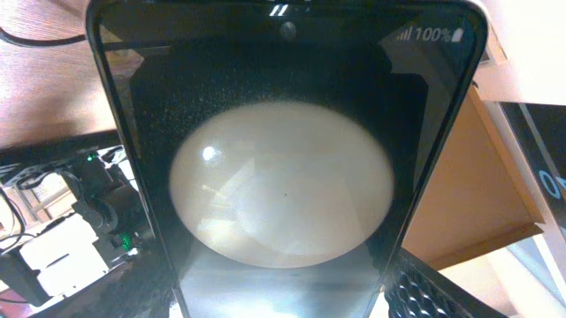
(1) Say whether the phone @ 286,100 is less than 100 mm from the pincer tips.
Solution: Yes
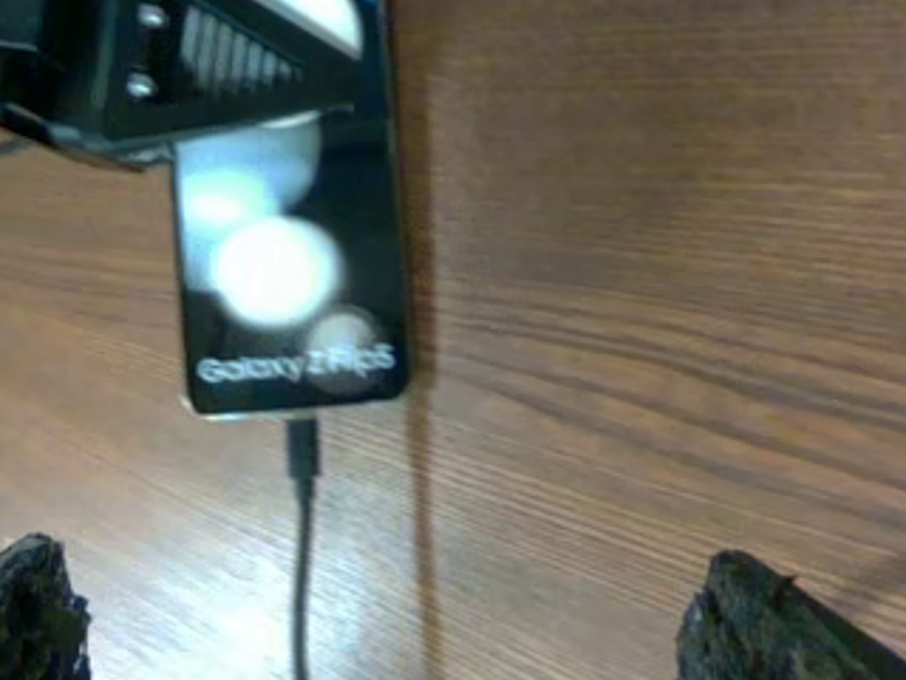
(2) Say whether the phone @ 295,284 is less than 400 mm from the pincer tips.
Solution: Yes
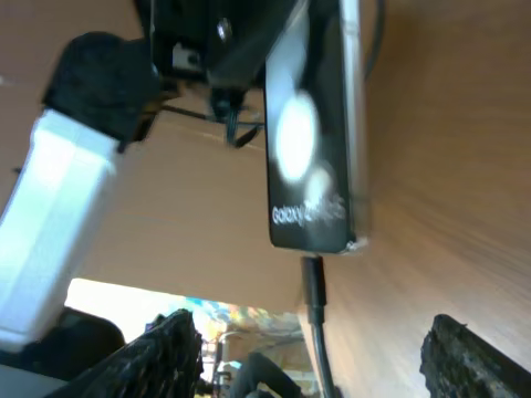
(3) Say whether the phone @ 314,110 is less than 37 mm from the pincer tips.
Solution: No
